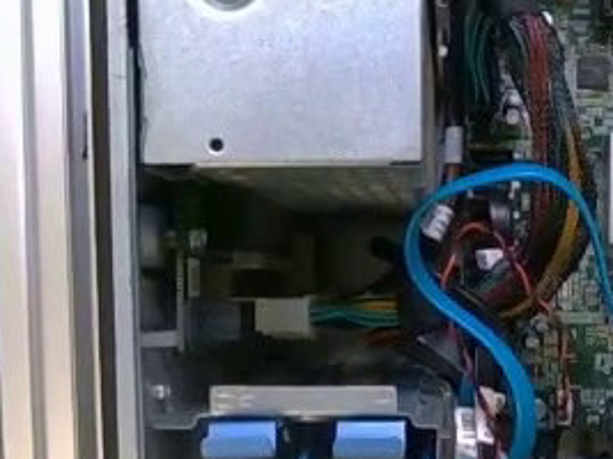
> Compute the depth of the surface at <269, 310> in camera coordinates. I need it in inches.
It's 10.3 inches away.
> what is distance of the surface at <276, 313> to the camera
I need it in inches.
It's about 10.3 inches away.
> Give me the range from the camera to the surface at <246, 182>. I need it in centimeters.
Roughly 23.3 centimeters.
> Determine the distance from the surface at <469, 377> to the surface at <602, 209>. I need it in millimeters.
About 90 millimeters, straight-line.
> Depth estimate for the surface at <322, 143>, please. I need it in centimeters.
The camera is 20.5 centimeters from the surface at <322, 143>.
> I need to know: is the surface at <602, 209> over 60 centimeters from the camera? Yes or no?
No
